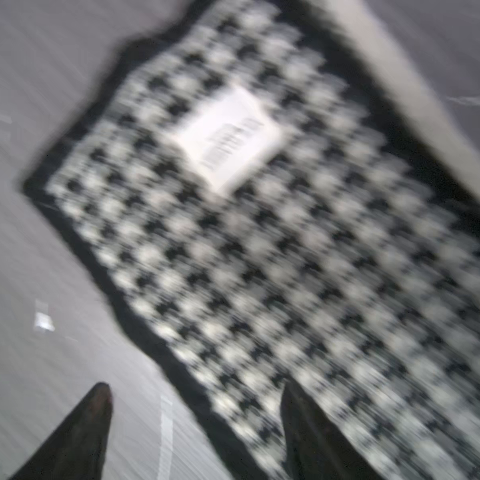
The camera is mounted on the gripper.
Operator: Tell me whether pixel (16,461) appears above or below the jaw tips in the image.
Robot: below
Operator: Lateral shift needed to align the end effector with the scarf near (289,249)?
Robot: 4.8 centimetres right
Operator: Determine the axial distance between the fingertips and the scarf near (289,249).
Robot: 8.1 centimetres
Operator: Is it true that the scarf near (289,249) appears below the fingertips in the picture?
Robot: no
